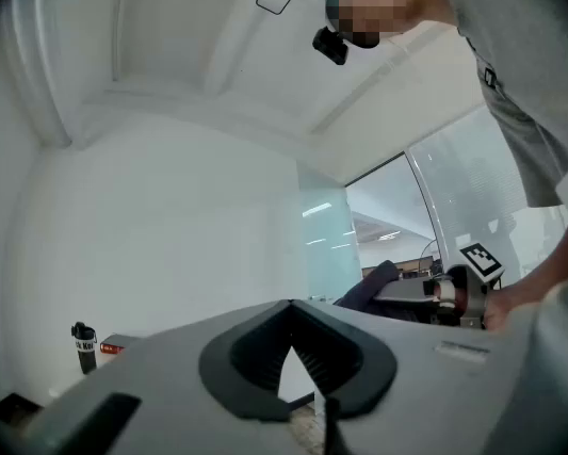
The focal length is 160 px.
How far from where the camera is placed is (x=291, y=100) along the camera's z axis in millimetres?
1975

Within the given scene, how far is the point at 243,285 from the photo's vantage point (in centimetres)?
111.3

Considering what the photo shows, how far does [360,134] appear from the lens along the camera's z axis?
6.251 ft

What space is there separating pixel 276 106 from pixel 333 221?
6.126ft

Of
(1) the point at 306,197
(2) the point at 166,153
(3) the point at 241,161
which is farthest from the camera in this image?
(1) the point at 306,197

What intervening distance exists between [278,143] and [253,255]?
4.740 feet

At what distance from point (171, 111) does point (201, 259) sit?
4.989ft

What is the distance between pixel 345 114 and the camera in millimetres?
2075

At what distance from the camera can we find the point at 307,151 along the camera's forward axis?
212.3 cm

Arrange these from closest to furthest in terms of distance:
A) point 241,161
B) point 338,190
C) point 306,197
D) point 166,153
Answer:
point 166,153
point 241,161
point 306,197
point 338,190

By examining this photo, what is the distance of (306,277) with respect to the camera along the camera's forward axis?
4.601 ft

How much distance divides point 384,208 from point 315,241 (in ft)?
3.841

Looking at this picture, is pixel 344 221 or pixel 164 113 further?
pixel 344 221

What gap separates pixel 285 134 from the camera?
2.010m

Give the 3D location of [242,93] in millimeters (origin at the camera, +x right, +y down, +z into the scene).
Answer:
(-580, -1863, 1797)

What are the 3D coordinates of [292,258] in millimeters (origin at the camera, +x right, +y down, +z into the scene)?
(75, 272, 1393)

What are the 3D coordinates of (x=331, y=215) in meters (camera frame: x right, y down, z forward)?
(0.565, -0.138, 1.841)

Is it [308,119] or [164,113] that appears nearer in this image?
[164,113]

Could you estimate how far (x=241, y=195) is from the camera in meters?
1.330

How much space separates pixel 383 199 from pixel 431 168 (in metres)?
0.791

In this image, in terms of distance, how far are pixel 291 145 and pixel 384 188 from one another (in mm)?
1385

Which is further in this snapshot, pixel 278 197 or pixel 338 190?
pixel 338 190

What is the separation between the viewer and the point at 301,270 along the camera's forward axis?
1.398 meters
